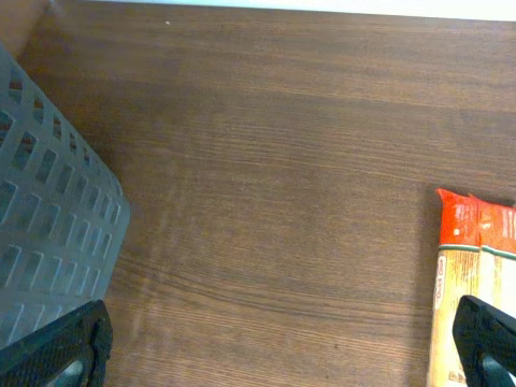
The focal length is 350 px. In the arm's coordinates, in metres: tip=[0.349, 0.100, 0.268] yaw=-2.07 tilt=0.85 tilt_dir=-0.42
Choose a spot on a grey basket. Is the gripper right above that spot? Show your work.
Grey basket: at (33, 204)
Where the gripper would land: (308, 332)
Offset right in the image ≈ -0.178 m
Offset up in the image ≈ 0.076 m
Image right, in the arm's axes = (cos(yaw), sin(yaw)) = (cos(-2.07), sin(-2.07)) = (-0.479, -0.878)
Image up, in the arm's axes = (-sin(yaw), cos(yaw)) = (0.878, -0.479)
Move = offset right × image right + offset up × image up = -0.178 × (-0.479, -0.878) + 0.076 × (0.878, -0.479) = (0.152, 0.120) m
Target = tip + move = (0.349, 0.100) + (0.152, 0.120) = (0.501, 0.220) m
Distance to move = √(0.152² + 0.120²) = 0.194 m
Lined up (within 0.02 m)? 0.194 ≥ 0.02, so no
